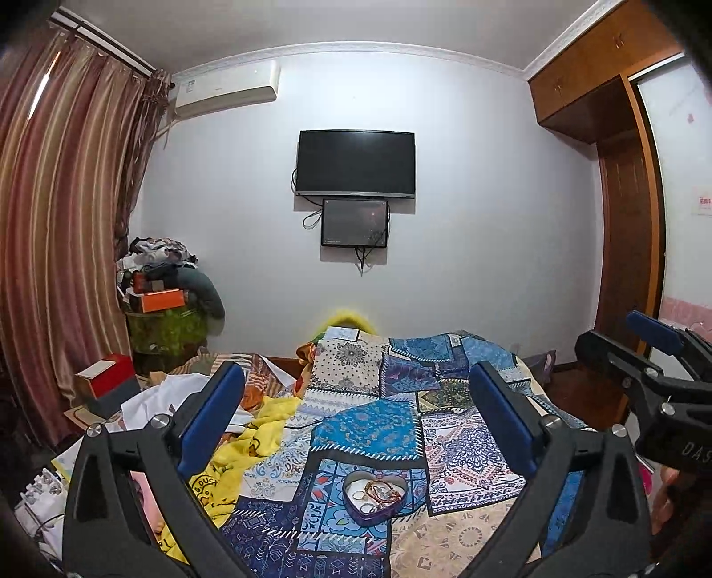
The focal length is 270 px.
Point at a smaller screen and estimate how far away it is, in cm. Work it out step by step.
Pixel: (354, 222)
Endpoints: (321, 222), (387, 223)
Size in the image = sqrt((387 - 321)^2 + (223 - 222)^2) = 66 px
Actual size ≈ 39.3 cm
Distance from the camera = focal length * actual size / size in the image = 270 * 39.3 / 66 = 160.8 cm
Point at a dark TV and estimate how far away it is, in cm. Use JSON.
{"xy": [356, 162], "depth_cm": 155.0}
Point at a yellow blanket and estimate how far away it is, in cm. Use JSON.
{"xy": [249, 449], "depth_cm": 51.7}
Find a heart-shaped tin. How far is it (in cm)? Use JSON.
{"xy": [375, 496], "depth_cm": 31.9}
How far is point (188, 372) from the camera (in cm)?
101.2
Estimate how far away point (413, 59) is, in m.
1.485
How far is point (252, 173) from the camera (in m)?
1.631
